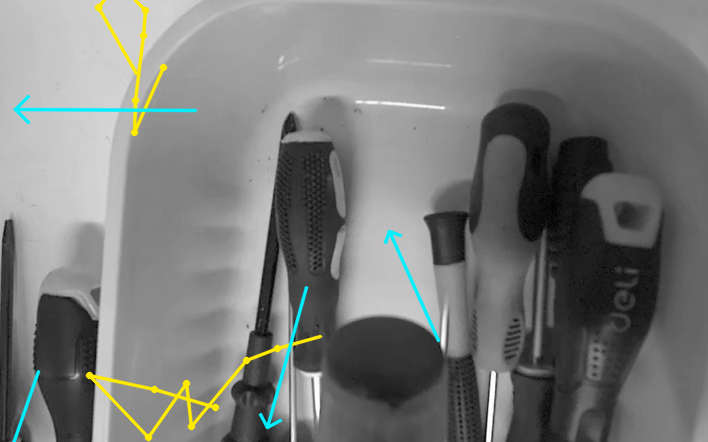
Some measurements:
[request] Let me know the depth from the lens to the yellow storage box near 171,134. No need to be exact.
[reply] 0.15m.
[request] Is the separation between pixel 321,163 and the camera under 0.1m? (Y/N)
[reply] N.
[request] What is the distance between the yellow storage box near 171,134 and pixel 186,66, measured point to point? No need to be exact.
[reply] 0.02m.
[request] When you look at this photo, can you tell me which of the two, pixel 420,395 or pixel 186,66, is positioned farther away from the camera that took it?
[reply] Pixel 186,66.
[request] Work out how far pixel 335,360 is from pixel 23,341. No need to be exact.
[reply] 0.22m.
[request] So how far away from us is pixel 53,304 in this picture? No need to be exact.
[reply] 0.19m.
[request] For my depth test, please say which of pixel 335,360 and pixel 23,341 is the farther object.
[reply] Pixel 23,341.
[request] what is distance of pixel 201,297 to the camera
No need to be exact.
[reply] 0.18m.
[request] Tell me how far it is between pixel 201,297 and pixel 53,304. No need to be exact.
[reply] 0.06m.
